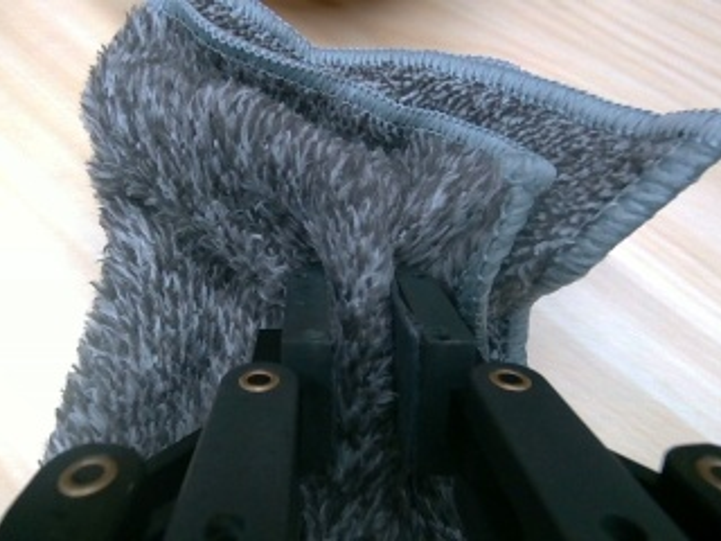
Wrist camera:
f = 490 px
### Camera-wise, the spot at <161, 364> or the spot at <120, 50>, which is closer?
spot at <161, 364>

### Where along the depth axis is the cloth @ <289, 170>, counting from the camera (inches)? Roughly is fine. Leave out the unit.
4

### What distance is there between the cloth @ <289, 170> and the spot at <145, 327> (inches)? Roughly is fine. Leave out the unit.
2

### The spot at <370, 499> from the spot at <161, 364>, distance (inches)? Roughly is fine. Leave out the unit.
2

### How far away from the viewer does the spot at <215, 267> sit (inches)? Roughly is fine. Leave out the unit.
4

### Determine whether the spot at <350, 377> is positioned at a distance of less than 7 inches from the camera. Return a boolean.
true

